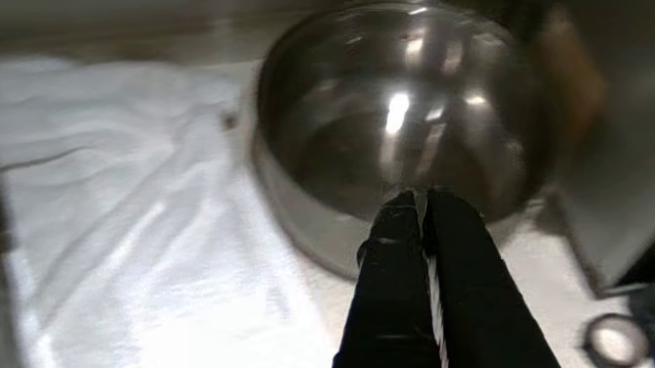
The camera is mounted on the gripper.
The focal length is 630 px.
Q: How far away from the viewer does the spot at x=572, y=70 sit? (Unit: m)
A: ~0.535 m
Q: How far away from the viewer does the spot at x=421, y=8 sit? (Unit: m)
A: ~0.580 m
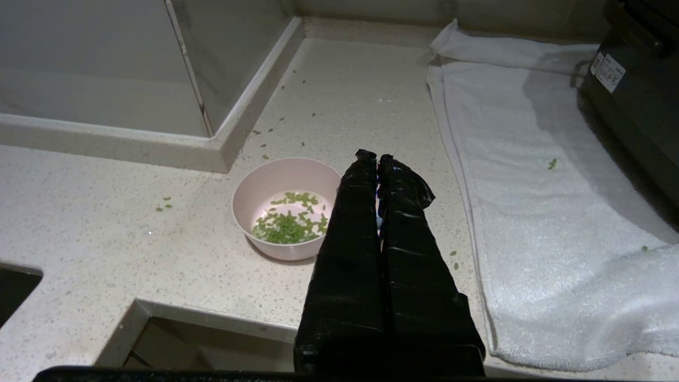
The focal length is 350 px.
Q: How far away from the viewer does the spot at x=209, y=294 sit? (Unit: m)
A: ~0.333 m
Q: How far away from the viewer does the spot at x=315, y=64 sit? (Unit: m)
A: ~0.644 m
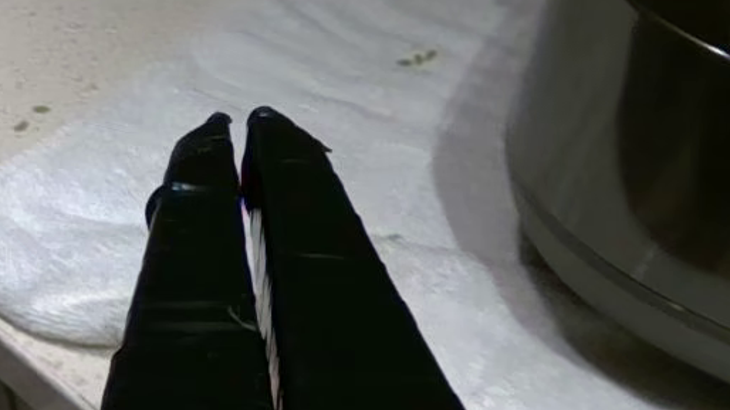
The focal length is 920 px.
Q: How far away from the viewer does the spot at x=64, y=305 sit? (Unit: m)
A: ~0.357 m
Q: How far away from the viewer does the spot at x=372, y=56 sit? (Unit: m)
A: ~0.509 m
